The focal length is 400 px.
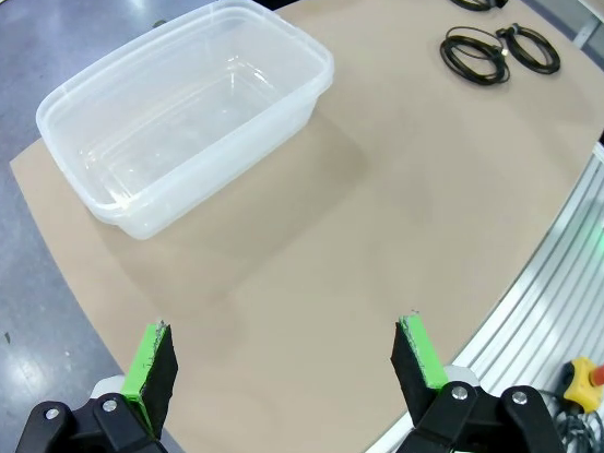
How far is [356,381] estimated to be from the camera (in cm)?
40.9

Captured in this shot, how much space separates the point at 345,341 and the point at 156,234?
25.4 centimetres

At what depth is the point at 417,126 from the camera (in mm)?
573

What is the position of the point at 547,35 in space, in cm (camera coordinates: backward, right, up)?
(-78.4, 62.7, 48.2)

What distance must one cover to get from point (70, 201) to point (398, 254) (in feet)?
1.404

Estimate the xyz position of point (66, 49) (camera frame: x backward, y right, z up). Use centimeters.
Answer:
(-176.2, -129.2, 98.7)

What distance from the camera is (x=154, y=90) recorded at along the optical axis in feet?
1.645

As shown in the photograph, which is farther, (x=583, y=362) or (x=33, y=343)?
(x=33, y=343)

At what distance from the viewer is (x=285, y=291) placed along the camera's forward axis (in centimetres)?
44.4

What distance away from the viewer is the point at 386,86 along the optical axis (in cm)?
60.2

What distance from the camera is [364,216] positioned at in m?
0.496

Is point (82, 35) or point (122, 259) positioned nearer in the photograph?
point (122, 259)

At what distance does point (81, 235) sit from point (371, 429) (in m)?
0.413

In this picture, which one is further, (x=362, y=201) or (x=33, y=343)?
(x=33, y=343)

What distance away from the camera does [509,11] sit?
79.7 cm

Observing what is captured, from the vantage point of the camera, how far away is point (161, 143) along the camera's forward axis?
1.627ft

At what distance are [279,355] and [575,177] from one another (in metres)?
0.583

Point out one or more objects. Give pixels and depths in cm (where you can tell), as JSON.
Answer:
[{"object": "clear plastic bin", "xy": [211, 169]}, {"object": "red stop button", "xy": [581, 377], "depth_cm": 52.2}, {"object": "cables", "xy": [448, 55]}]
